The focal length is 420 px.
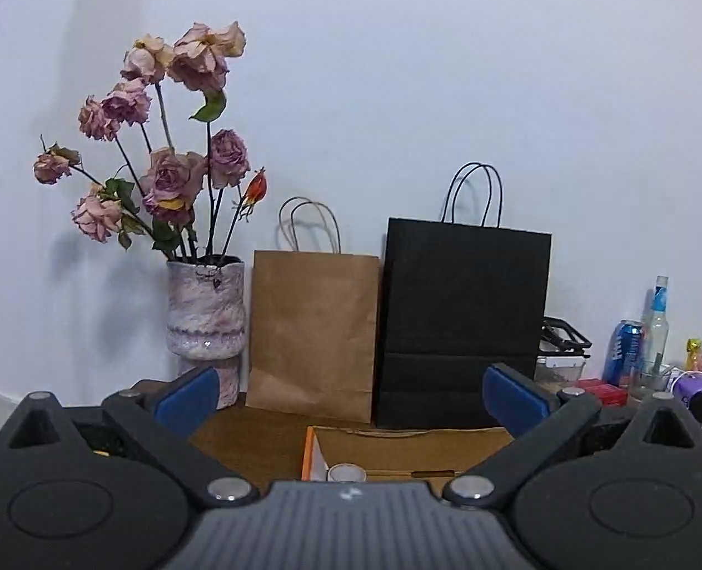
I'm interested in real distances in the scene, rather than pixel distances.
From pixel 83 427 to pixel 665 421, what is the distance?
0.139 m

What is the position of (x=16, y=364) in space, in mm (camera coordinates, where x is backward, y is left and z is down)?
(-727, 784, 198)

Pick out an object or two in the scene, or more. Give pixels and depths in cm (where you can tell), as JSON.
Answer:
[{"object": "white tape roll", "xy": [347, 473]}, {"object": "brown paper bag", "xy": [313, 334], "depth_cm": 65.5}, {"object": "open cardboard box", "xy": [411, 445], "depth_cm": 49.6}, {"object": "black paper bag", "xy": [463, 328], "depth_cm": 61.4}]

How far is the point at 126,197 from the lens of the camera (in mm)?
562

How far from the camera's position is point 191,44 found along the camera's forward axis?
1.130 feet

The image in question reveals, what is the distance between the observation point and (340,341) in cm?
65.0

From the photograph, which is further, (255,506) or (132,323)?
(132,323)

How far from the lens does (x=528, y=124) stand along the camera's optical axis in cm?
67.0

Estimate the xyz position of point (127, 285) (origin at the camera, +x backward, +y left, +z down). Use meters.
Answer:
(-0.705, 0.422, 0.004)

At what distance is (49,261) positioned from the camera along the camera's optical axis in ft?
2.273

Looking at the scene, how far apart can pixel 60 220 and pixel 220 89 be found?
0.531m

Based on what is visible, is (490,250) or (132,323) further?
(132,323)

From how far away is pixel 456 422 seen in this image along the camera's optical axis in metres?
0.634

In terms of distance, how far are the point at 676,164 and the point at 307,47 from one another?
0.819m

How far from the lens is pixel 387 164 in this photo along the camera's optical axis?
678mm

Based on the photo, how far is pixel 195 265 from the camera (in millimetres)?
574

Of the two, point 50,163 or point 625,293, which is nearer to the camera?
point 50,163

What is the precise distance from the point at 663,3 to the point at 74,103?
1.377 m
